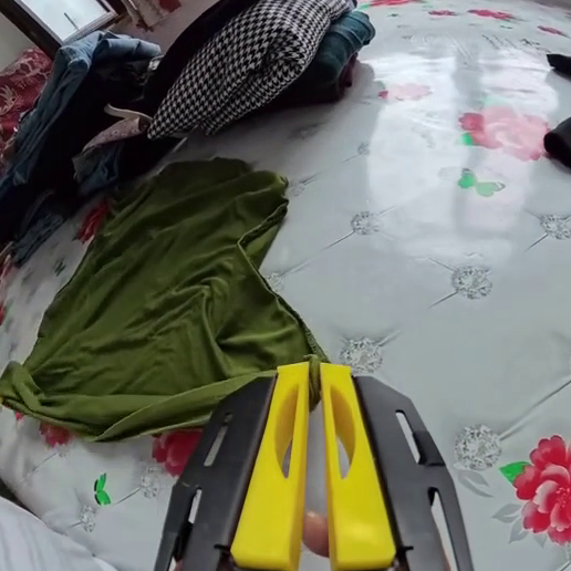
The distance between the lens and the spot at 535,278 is 0.222 metres.
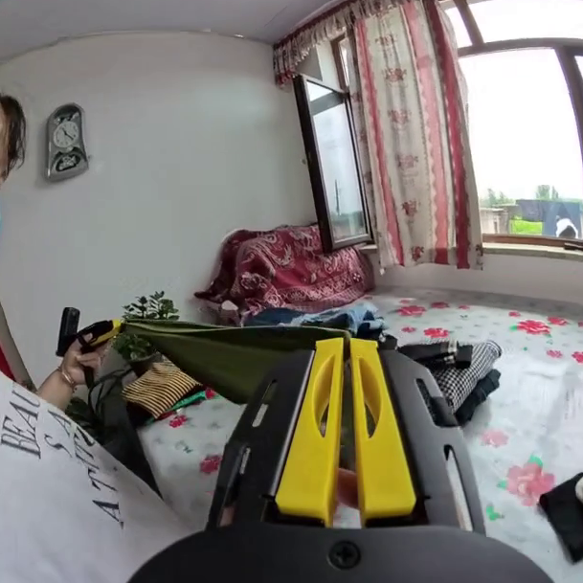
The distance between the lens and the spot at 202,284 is 1.933 metres.
